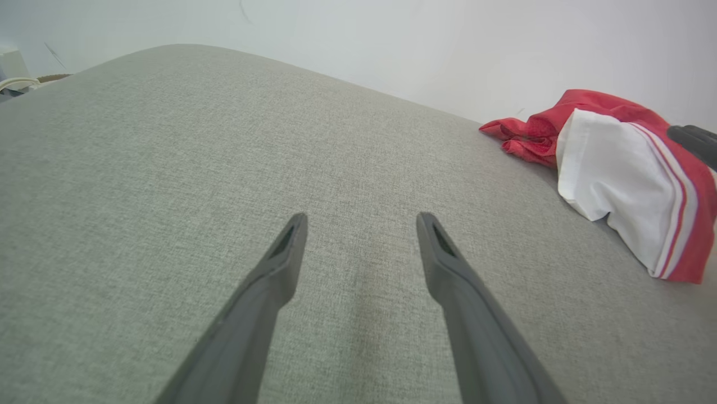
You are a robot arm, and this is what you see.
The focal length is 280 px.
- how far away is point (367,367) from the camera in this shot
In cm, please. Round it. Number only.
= 12
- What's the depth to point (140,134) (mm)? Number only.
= 189
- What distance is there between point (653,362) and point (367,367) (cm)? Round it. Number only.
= 19
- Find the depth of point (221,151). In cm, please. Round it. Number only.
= 19
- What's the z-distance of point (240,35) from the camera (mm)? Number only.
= 496
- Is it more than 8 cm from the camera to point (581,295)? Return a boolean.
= true
